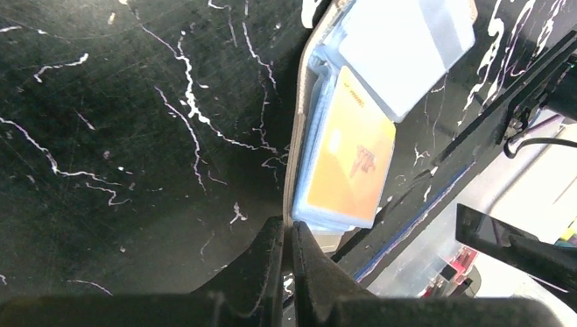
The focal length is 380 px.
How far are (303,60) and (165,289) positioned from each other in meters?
0.119

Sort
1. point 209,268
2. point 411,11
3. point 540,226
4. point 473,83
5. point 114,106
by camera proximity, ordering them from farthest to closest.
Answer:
1. point 540,226
2. point 473,83
3. point 209,268
4. point 411,11
5. point 114,106

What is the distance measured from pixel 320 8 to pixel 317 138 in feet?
0.156

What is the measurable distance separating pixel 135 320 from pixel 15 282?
11.5cm

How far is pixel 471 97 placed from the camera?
1.004 feet

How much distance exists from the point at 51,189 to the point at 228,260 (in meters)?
0.104

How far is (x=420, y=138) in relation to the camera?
0.920 feet

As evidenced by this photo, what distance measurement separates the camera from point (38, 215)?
11.0cm

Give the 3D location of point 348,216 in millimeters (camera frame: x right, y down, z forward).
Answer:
(28, 24, 174)

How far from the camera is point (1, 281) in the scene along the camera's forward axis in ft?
0.374

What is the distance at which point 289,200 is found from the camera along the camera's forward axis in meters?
0.141

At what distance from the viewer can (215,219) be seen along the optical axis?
0.169 meters

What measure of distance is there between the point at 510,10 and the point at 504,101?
0.147 meters

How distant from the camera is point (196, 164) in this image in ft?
0.465

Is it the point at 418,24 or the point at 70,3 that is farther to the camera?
the point at 418,24

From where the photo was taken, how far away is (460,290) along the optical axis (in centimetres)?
102.7

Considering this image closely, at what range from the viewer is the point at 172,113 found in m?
0.123

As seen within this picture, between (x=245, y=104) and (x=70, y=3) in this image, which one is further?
(x=245, y=104)

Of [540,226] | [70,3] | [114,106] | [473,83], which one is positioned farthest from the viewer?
[540,226]

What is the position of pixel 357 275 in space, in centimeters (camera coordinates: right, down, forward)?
(7.0, 11.3, 37.6)

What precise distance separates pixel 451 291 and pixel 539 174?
391 mm

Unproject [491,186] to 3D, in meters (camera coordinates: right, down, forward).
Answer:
(0.334, 0.038, 0.613)
